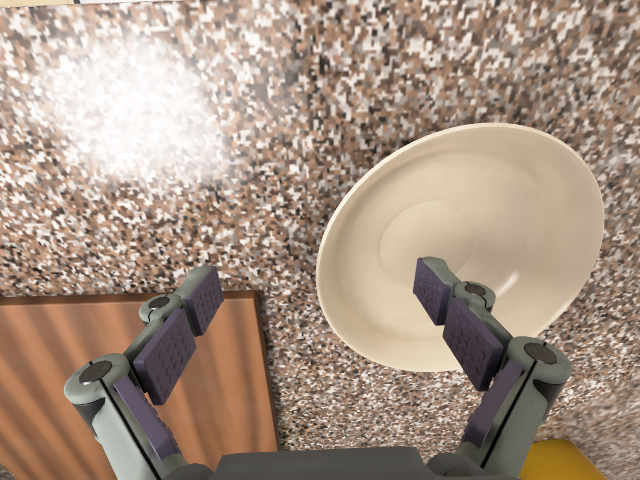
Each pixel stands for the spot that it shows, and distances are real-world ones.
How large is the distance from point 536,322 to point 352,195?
0.563ft

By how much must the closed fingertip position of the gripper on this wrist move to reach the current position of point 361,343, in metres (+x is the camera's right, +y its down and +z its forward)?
(0.033, 0.058, 0.054)

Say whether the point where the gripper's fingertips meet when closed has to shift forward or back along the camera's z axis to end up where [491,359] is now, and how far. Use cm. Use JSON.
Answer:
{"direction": "back", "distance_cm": 5.7}

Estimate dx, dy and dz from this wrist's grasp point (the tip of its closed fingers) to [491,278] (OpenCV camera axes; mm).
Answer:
(142, 11, 68)

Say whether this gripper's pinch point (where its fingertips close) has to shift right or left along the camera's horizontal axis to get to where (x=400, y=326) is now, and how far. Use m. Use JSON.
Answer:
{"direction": "right", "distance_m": 0.071}

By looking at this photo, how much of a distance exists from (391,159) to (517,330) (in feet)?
0.557

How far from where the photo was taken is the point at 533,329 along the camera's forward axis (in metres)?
0.185

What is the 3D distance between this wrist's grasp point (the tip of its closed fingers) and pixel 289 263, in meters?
0.080

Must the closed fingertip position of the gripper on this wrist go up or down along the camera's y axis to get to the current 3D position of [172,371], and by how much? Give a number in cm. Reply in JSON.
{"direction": "down", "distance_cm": 2.8}

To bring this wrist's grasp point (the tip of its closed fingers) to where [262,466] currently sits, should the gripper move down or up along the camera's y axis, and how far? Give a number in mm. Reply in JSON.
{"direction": "down", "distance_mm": 20}

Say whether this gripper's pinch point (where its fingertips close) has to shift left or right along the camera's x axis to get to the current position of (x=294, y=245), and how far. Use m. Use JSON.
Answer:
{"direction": "left", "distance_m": 0.020}

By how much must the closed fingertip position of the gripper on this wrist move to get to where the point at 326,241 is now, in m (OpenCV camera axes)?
(0.005, -0.020, 0.013)

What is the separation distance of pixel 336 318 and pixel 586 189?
169 mm

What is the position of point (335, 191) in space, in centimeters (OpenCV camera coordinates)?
(1.2, -3.7, 19.0)

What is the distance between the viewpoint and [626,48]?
15.6 cm

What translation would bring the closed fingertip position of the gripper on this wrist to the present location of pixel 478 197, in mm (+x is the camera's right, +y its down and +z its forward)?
(116, -52, 43)

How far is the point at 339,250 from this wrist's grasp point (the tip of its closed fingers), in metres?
0.052

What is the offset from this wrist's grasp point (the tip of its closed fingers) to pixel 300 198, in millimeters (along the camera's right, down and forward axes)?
(-14, -53, 53)

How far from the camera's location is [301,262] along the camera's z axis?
0.214 m

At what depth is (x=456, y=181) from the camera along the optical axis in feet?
0.576
